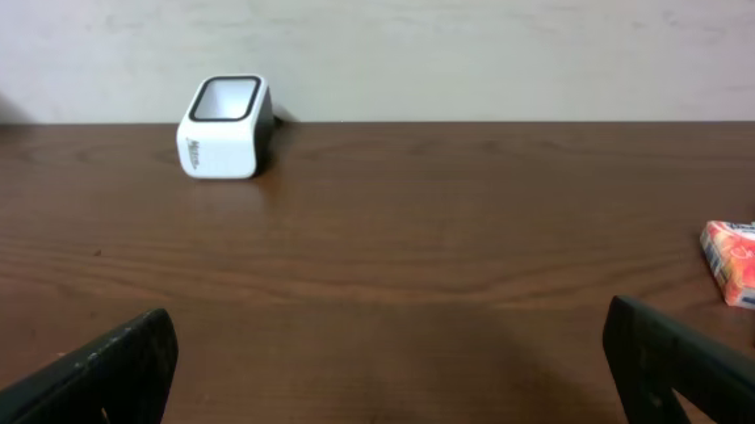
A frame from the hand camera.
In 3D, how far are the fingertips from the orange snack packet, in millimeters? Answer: about 343 millimeters
